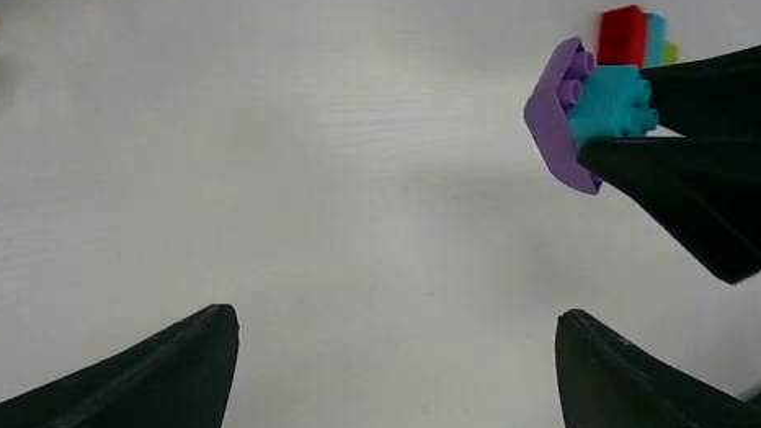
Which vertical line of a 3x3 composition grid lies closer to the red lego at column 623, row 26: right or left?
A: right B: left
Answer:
A
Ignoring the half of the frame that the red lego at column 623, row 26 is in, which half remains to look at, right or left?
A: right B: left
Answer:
B
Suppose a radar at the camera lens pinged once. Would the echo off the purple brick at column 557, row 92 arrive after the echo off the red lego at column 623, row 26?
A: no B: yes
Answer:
A
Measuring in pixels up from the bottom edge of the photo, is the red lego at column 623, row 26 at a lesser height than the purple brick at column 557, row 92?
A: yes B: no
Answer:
B
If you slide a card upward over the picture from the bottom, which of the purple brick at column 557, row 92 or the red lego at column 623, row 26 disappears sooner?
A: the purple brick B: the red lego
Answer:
A
